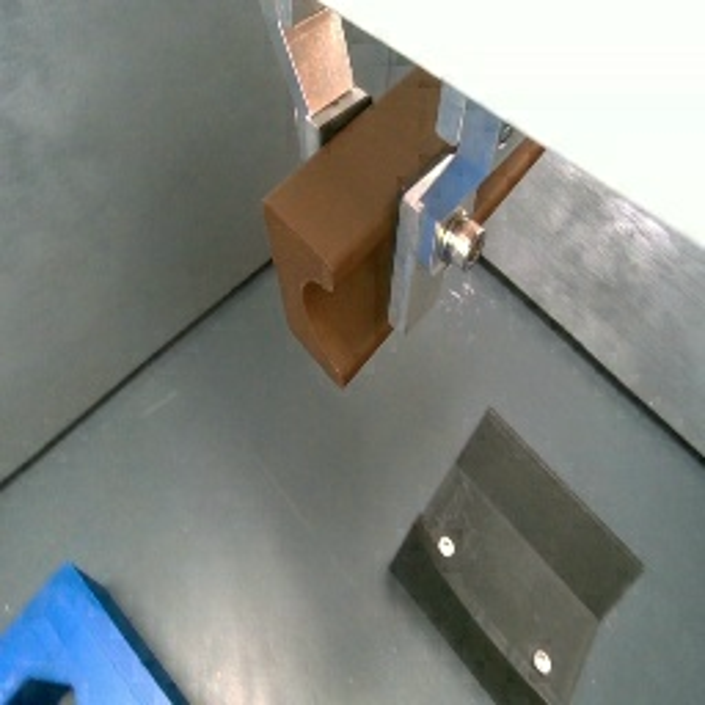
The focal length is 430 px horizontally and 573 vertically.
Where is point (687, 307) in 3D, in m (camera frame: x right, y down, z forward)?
(0.275, -0.029, 0.343)

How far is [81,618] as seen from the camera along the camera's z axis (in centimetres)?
21.7

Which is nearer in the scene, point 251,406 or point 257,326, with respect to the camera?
point 251,406

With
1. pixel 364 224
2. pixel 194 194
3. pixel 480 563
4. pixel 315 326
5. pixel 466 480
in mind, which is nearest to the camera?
pixel 364 224

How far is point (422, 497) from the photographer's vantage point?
31.3 cm

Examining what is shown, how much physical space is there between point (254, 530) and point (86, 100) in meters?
0.248

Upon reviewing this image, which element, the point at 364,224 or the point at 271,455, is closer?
the point at 364,224

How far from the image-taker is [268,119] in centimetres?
36.9

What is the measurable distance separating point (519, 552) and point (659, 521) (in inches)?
4.75

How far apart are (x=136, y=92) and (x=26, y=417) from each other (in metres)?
0.186

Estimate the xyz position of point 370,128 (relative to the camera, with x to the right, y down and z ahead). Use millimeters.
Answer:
(8, -55, 139)

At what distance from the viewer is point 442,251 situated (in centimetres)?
11.6

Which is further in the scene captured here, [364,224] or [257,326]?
[257,326]

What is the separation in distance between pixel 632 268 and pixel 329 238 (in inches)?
13.44

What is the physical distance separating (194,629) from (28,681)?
8.3cm

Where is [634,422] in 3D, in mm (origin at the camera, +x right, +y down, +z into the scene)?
(243, 42, 357)

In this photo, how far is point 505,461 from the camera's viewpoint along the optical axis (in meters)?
0.302

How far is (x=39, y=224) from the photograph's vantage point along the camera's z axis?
0.282 meters

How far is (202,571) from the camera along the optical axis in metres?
0.278

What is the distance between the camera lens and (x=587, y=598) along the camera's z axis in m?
0.283

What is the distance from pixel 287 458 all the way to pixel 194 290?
0.419 feet

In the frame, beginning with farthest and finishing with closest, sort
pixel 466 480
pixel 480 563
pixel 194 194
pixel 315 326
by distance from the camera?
pixel 194 194 → pixel 466 480 → pixel 480 563 → pixel 315 326

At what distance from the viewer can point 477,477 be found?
1.024ft
